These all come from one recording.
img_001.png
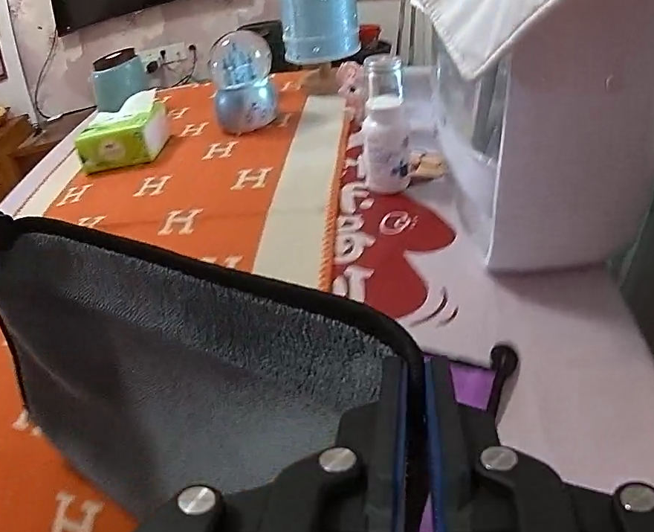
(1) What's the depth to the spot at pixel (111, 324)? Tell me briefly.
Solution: Depth: 205mm.
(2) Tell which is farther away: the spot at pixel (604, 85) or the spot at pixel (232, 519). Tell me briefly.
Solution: The spot at pixel (604, 85), I'd say.
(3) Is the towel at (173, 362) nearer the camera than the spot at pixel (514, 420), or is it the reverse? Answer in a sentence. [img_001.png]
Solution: The towel at (173, 362) is nearer.
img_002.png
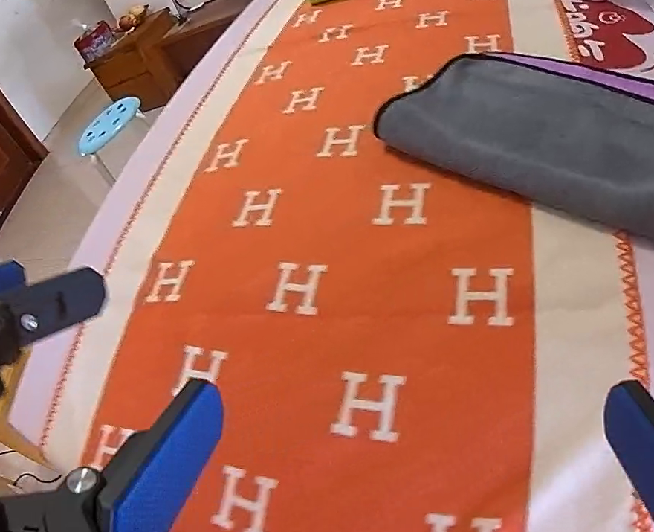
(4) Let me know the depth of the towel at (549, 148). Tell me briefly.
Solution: 338mm, roughly.
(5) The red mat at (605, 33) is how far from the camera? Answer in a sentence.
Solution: I'd say 426mm.
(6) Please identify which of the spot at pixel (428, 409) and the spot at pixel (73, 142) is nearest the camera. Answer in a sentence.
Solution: The spot at pixel (428, 409) is in front.
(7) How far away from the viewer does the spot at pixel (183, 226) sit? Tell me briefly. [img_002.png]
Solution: About 480mm from the camera.
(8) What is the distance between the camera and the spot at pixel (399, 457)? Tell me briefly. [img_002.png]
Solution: 264mm from the camera.
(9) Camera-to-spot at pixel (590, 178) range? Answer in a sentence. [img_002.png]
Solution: I'd say 302mm.
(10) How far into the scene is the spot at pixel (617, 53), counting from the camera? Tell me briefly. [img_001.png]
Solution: Around 219mm.
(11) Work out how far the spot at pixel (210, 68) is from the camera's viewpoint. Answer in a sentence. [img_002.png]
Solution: It's 716mm away.
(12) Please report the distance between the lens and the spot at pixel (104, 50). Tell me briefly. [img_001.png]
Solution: 2051mm.
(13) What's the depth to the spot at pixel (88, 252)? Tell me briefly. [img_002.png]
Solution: Looks like 536mm.
